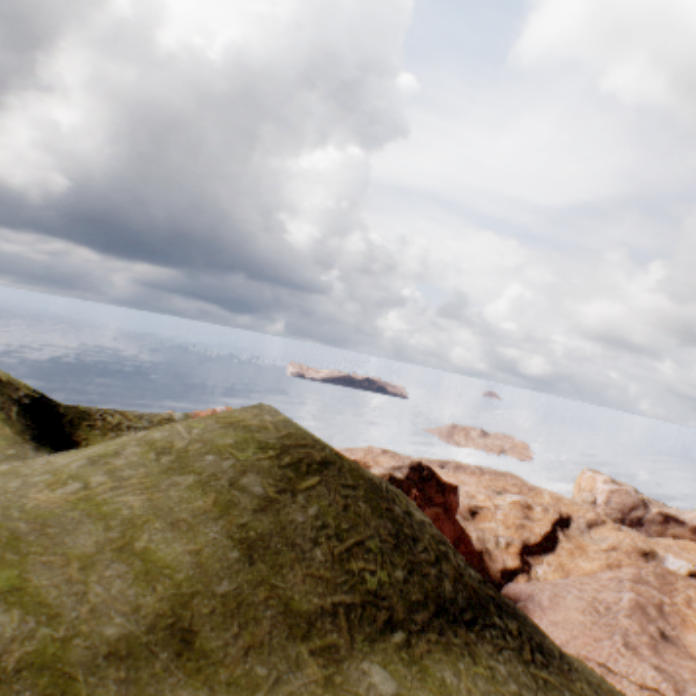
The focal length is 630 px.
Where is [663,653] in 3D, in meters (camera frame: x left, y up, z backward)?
(-18.36, -17.92, -34.84)

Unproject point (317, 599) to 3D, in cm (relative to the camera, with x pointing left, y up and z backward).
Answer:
(79, -749, -1862)

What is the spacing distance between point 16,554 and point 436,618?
12.7 m

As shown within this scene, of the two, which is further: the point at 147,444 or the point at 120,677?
the point at 147,444

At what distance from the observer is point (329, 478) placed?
2364 cm

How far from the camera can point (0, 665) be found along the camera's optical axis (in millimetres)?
13467

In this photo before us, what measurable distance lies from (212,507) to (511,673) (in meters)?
11.4

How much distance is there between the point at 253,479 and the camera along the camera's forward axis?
21.9 meters

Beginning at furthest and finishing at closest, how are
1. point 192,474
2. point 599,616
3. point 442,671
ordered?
point 599,616
point 192,474
point 442,671

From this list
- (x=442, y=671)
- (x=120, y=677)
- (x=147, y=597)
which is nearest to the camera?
(x=120, y=677)

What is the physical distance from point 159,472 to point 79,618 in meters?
7.00

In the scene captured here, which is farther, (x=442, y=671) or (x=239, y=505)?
(x=239, y=505)

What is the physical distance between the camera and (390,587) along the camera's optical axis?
2069cm

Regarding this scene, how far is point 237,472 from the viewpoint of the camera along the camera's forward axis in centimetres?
2196

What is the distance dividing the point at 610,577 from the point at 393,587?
33436mm

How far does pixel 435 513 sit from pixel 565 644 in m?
11.4

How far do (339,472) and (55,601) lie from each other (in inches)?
426

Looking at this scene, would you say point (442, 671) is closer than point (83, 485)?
Yes

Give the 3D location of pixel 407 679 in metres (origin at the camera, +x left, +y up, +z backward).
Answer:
(-1.75, -9.33, -17.44)

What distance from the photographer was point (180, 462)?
2265cm

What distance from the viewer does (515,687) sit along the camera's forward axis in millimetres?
20061

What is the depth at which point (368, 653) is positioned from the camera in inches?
701

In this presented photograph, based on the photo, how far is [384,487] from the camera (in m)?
26.2
